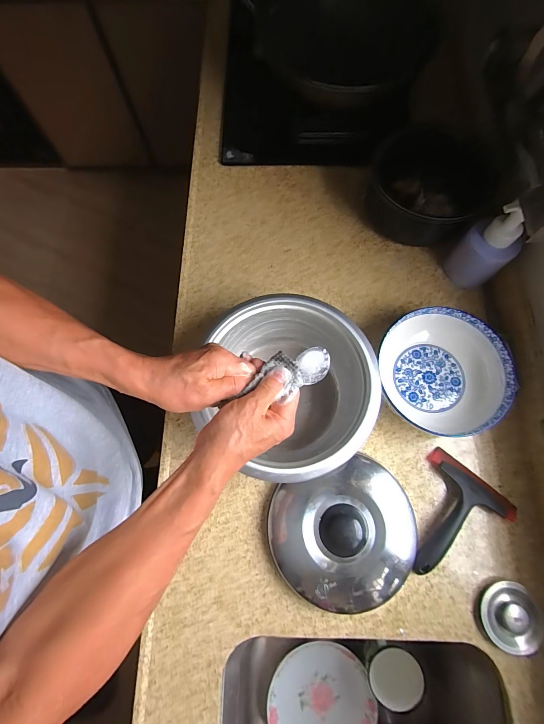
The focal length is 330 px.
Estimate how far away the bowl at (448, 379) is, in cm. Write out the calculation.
Edges: (379, 371), (515, 371)
True span ≈ 21.7 cm
Span in the image = 515 - 379 = 136 px
Distance = focal length · true span / span in the image = 330 · 21.7 / 136 = 52.7 cm
